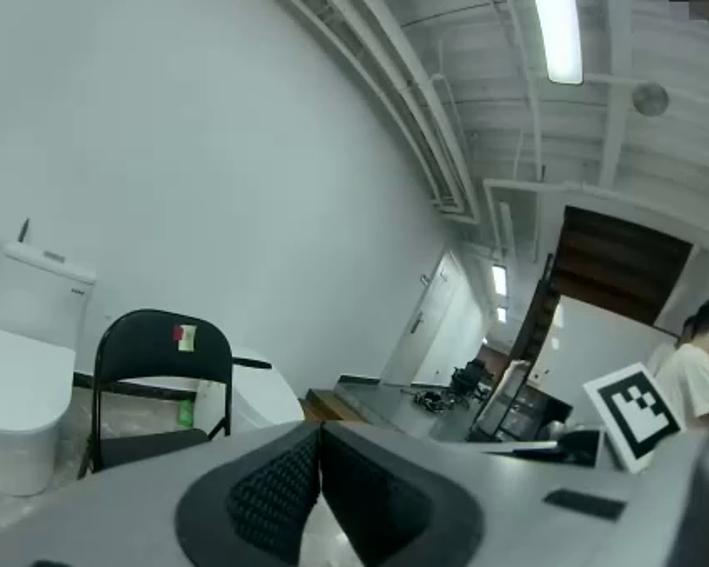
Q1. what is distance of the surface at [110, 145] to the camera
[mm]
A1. 759 mm.

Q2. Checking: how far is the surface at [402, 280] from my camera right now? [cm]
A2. 299.6 cm.

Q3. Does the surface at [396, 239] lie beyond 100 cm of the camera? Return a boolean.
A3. True

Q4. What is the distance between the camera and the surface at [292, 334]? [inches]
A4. 78.2 in.

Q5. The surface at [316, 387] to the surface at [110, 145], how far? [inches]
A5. 99.5 in.

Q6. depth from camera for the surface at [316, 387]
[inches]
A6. 96.3 in.

